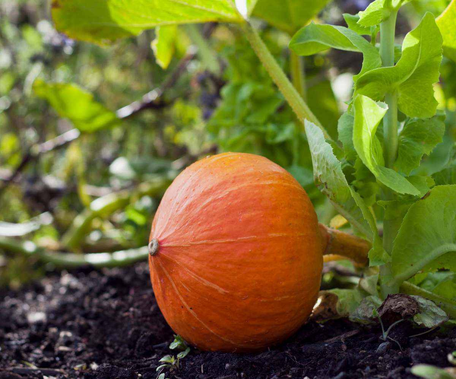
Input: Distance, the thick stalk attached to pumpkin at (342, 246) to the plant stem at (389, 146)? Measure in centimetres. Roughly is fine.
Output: 11
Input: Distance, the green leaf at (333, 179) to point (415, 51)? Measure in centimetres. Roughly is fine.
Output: 12
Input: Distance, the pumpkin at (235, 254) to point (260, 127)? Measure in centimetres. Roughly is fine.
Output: 33
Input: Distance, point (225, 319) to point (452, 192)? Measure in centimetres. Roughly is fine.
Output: 22
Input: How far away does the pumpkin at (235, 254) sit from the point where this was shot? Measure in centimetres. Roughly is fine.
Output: 58
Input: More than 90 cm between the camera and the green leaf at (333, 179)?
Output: No
